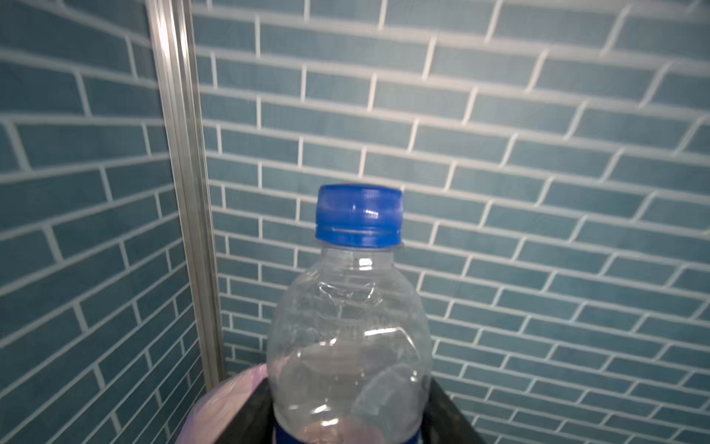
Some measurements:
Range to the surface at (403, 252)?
40.6 centimetres.

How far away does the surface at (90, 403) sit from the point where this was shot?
29.7 centimetres.

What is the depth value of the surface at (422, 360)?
8.2 centimetres.

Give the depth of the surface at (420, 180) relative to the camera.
35.9 centimetres.

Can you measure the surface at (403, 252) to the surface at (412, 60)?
24.7 centimetres.

